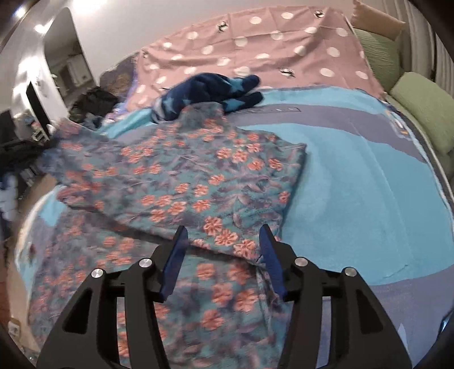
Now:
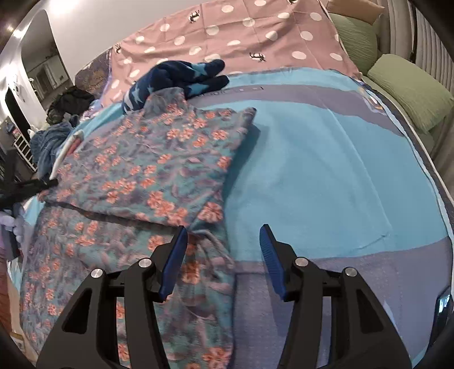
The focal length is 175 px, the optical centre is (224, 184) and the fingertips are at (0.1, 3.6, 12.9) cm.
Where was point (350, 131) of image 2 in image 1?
[380, 160]
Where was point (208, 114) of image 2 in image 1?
[250, 136]
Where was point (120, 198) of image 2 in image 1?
[166, 218]
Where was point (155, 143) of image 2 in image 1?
[203, 161]
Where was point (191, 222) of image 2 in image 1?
[260, 255]
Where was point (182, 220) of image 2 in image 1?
[250, 253]
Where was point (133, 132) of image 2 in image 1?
[168, 144]
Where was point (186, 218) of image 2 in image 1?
[254, 251]
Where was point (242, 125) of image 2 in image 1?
[297, 161]
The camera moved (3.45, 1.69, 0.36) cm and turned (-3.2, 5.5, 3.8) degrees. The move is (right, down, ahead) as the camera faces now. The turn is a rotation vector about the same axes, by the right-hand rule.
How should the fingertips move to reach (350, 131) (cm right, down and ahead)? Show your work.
Match in image 1: (380, 160)
Lens distortion: too large to triangulate
Depth ~ 21.2 cm
Right of the camera ~ 19.7 cm
Down from the camera ~ -8.4 cm
Offset = (right, down, depth) - fingertips = (19.7, -8.4, 21.2) - (0.1, 3.6, 12.9) = (19.6, -12.0, 8.3) cm
Between the fingers? no
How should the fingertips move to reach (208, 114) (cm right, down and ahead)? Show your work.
Match in image 1: (250, 136)
Lens distortion: too large to triangulate
Depth ~ 25.3 cm
Right of the camera ~ -2.5 cm
Down from the camera ~ -10.8 cm
Offset = (right, down, depth) - fingertips = (-2.5, -10.8, 25.3) - (0.1, 3.6, 12.9) = (-2.6, -14.4, 12.4) cm
Between the fingers? no
